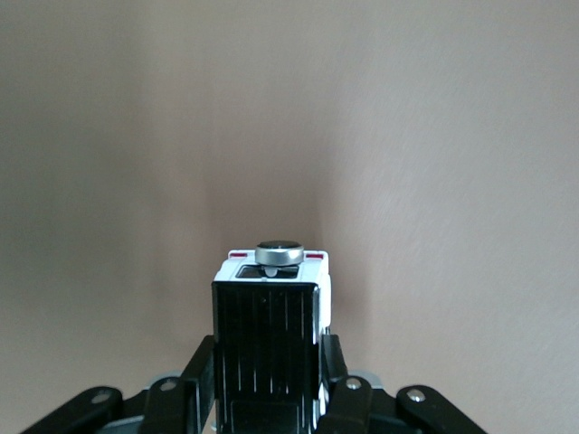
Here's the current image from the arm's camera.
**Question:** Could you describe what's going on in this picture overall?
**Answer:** A black and white mechanical gripper with dark jointed arms on both sides reaches in from the bottom of the view. Behind it is a plain beige-grey surface with soft shadows, and no separate objects are lying on it.

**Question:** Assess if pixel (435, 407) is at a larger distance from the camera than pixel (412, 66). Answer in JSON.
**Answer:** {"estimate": false}

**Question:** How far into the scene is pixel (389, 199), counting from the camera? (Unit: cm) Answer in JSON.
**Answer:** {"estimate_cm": 18.6}

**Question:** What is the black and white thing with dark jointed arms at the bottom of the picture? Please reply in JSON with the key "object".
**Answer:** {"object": "robot gripper"}

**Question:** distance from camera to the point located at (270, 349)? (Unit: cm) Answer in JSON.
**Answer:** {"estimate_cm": 13.2}

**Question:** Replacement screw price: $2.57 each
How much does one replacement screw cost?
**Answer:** One replacement screw costs $2.57.

